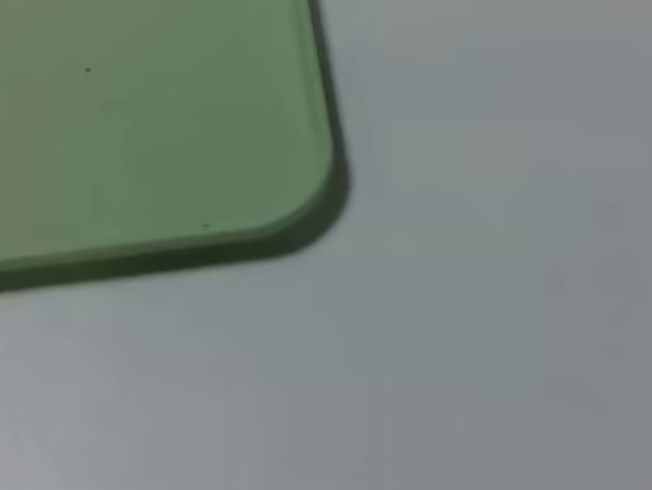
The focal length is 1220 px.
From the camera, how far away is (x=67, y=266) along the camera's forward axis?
407 millimetres

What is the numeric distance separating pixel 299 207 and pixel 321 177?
0.014m

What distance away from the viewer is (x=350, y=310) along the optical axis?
39.8cm

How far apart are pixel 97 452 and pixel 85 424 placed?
0.010 meters

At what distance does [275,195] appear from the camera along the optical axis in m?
0.418

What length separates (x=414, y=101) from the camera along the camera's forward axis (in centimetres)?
44.2

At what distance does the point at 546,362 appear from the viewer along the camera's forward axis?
1.270 ft

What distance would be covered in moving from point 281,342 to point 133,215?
0.228 ft

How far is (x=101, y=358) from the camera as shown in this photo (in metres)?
0.390

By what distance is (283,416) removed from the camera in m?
0.379

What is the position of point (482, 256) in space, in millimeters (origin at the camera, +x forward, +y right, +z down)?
(408, 52, 4)

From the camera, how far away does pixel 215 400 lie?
15.03 inches

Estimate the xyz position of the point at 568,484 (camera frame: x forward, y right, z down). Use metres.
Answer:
(0.366, 0.072, 0.071)

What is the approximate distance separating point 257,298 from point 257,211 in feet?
0.105

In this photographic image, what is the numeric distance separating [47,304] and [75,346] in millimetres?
19

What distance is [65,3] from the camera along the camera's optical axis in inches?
18.28

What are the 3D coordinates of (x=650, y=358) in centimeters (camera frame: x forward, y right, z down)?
(38.7, 10.2, 3.6)

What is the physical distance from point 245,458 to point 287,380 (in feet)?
0.094
